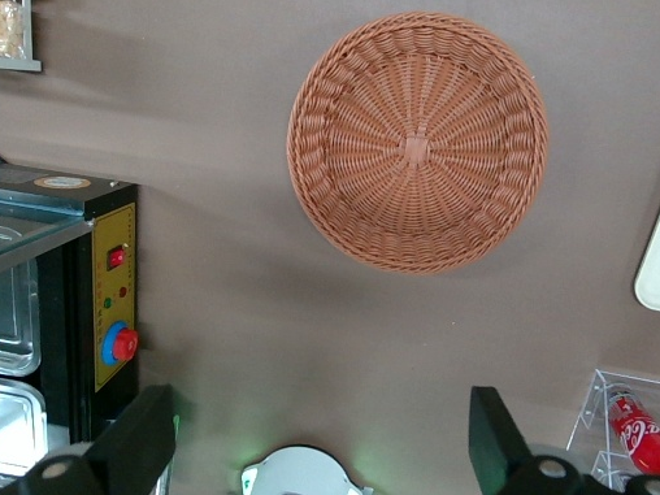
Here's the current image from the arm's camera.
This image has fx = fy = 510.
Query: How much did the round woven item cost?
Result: The photo can't show what it cost.
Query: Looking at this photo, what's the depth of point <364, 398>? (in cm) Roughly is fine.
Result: 73
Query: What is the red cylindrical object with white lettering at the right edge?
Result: It looks like a Coca-Cola can or bottle.
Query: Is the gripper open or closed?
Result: The gripper is open, with its two dark fingers far apart.
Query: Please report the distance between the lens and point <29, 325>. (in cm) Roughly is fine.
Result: 64
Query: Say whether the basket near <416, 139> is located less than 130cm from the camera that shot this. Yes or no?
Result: Yes.
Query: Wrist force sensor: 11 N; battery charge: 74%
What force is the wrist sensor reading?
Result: 11 N
